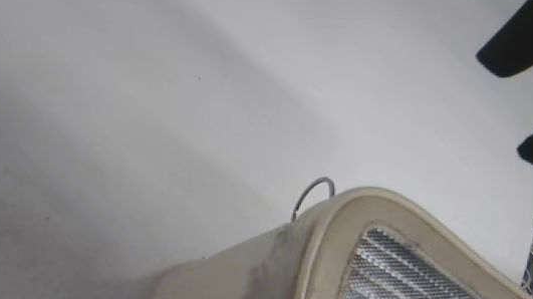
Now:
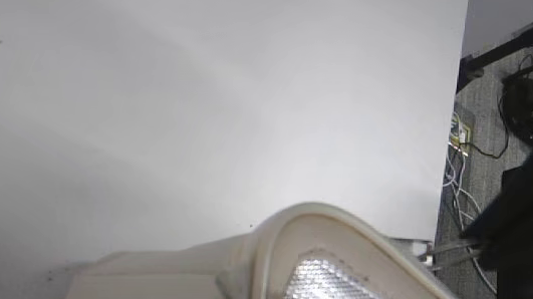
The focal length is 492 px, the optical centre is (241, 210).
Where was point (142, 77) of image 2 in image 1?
[289, 112]
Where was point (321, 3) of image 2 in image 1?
[437, 80]
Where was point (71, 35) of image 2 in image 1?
[246, 73]
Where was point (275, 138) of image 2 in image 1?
[385, 180]
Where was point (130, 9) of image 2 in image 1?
[290, 61]
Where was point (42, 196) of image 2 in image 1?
[207, 184]
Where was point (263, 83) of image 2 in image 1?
[381, 134]
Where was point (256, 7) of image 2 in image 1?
[384, 74]
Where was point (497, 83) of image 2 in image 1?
out of view
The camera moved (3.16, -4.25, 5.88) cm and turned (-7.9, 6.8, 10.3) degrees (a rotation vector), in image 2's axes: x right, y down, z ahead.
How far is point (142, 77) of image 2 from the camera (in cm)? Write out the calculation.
Match in image 1: (289, 112)
Lens distortion: small
With the camera's turn undone = (289, 112) rotated by (7.9, -6.8, -10.3) degrees = (206, 38)
Shift in x = 206 − 142 = 64 px
Pixels from centre = 206 − 241 = -35 px
Depth = (focal length × move right − pixels from centre × move ahead) / shift = (492 × 3.16 − (-35) × 5.88) / 64 = (1554.72 − (-205.8)) / 64 = 1760.52 / 64 = 27.5 cm
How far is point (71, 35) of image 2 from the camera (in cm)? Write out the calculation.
Match in image 1: (246, 73)
Lens distortion: small
With the camera's turn undone = (246, 73) rotated by (7.9, -6.8, -10.3) degrees = (154, 2)
Shift in x = 154 − 71 = 83 px
Pixels from centre = 154 − 241 = -87 px
Depth = (focal length × move right − pixels from centre × move ahead) / shift = (492 × 3.16 − (-87) × 5.88) / 83 = (1554.72 − (-511.56)) / 83 = 2066.28 / 83 = 24.9 cm
